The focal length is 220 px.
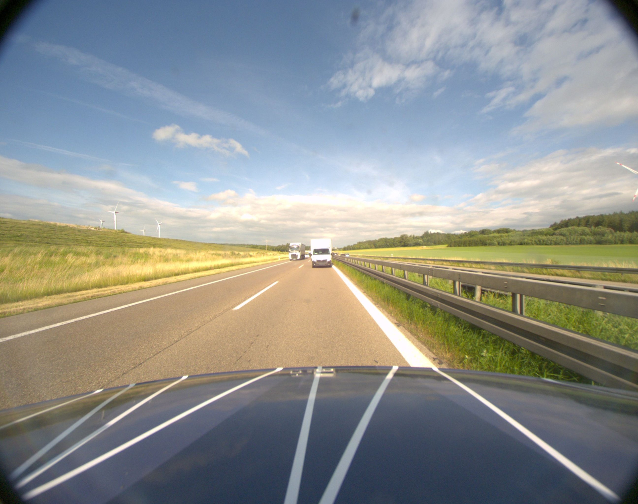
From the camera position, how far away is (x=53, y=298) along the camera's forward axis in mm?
10102

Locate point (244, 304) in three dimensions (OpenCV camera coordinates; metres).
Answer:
(-2.57, 1.67, 7.54)

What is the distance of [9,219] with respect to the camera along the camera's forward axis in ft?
167

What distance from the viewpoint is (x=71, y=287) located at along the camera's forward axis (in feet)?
36.8

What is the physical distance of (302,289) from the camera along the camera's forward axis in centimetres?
1014

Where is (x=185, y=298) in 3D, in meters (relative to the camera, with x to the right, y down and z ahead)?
(-5.35, 1.76, 8.90)

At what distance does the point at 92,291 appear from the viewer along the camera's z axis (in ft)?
39.0

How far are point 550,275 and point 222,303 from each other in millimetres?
20943

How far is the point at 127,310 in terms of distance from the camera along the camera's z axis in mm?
7326

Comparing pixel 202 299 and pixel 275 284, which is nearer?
pixel 202 299

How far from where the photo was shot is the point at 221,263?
95.3 ft

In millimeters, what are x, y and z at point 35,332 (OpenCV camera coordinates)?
(-6837, 1877, 5385)

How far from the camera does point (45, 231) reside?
4218 cm

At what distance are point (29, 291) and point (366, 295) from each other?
14521mm

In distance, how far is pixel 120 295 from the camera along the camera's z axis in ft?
33.7

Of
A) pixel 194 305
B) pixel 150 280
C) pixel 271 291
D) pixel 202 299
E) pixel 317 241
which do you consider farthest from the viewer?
pixel 317 241

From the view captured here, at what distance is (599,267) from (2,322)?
90.7 ft

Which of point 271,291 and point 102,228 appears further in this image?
point 102,228

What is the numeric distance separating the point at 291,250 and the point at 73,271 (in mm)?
35281

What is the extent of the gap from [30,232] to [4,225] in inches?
315

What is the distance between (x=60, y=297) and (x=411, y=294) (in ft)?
48.7

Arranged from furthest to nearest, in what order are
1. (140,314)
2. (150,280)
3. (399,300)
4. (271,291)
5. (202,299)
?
(150,280) > (271,291) > (202,299) > (140,314) > (399,300)
